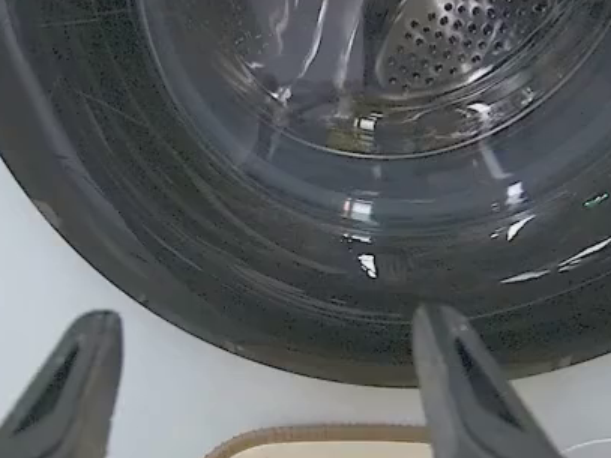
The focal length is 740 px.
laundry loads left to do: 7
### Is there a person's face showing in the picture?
No, there is no face to be seen.

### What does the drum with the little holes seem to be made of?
It seems to be made of shiny metal, likely stainless steel.

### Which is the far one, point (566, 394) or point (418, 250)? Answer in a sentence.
The farther one is point (566, 394).

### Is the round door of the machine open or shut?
The round door looks shut.

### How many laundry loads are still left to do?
7 loads

